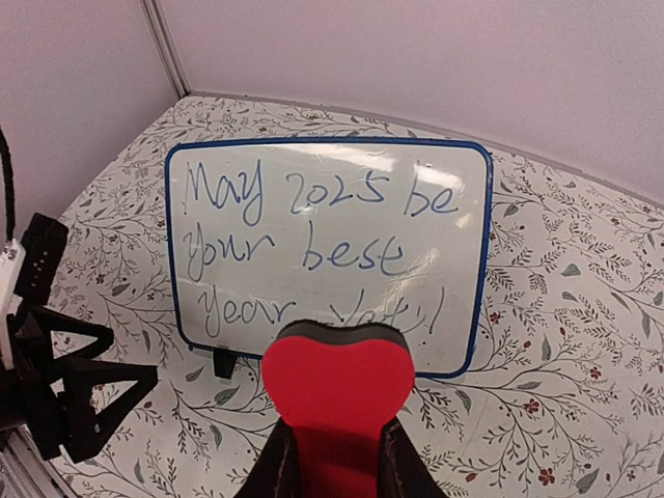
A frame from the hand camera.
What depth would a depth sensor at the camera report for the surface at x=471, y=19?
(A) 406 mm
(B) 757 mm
A
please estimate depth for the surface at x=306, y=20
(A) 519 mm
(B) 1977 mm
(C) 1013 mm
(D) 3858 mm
A
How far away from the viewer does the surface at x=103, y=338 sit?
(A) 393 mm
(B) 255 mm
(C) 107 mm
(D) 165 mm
B
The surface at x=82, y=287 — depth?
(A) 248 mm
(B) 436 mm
B
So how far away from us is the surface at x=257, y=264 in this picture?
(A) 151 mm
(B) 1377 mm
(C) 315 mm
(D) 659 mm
C
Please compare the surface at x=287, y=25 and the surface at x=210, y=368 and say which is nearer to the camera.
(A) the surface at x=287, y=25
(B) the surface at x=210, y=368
B
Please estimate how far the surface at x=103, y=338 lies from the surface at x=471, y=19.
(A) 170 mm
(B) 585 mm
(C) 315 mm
B
